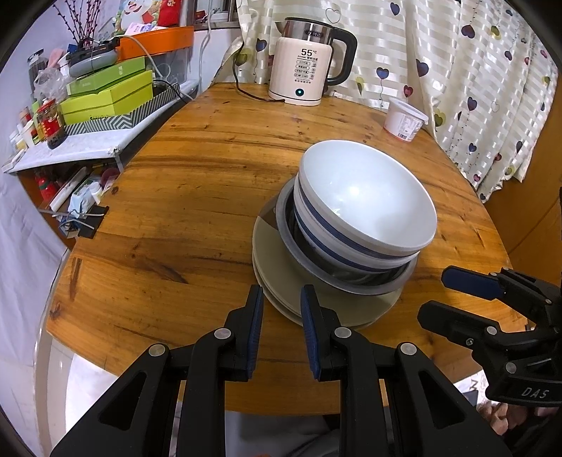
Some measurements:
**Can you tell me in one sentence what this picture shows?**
A black gripper reaches over a wooden table holding a stack of plates and bowls, with an electric kettle and a small white tub near a heart-patterned curtain behind.

**In this picture, how far from the camera is the cream electric kettle at (306, 66) in centimeters?**
Relative to the camera, the cream electric kettle at (306, 66) sits at a depth of 40.5cm.

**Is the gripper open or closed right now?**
It's open.

**quick check: the round wooden table at (197, 196) or the blue-banded white bowl at (316, 229) closer to cam?**
Between the round wooden table at (197, 196) and the blue-banded white bowl at (316, 229), the lens is nearest to the blue-banded white bowl.

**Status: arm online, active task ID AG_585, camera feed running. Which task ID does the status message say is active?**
AG_585

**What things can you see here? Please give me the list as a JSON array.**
["wooden table", "stacked white bowls", "metal bowl", "plates", "electric kettle", "small white tub", "heart-patterned curtain", "green and yellow boxes", "white side shelf", "black gripper"]

**Less than 96cm from the camera: is that where the white plastic tub at (403, 119) is? Write 1 for yes and 0 for no.**
1

**Work out how far the metal bowl at (356, 282) is from the camera's viewpoint. Give it in centimeters.**
The camera sees the metal bowl at (356, 282) at a depth of 13.8cm.

